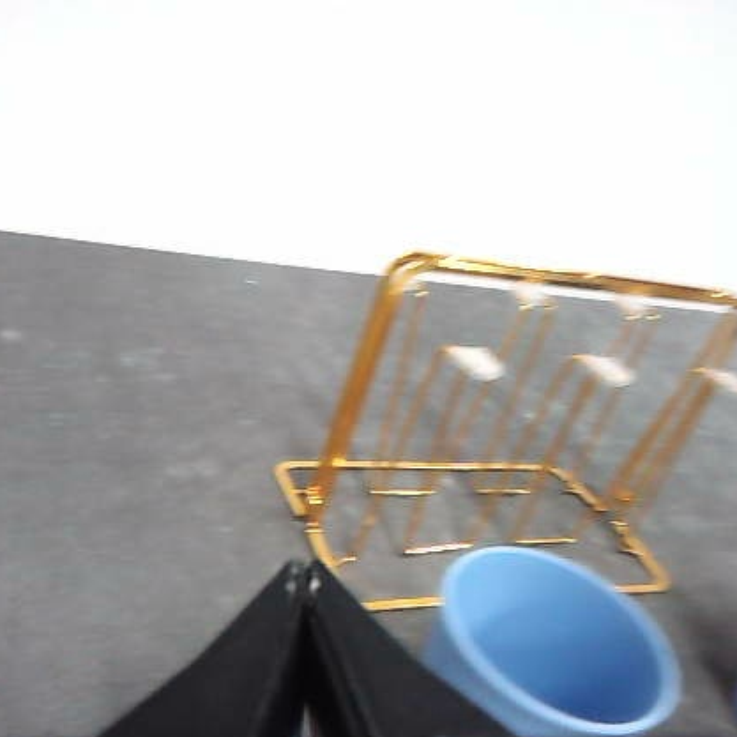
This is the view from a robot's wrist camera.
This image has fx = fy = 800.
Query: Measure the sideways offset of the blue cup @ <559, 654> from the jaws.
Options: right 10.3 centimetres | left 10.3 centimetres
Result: right 10.3 centimetres
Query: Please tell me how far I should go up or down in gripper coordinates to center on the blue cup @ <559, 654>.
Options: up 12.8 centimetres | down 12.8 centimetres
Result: down 12.8 centimetres
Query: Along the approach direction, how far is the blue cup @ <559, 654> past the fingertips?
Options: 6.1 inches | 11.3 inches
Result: 6.1 inches
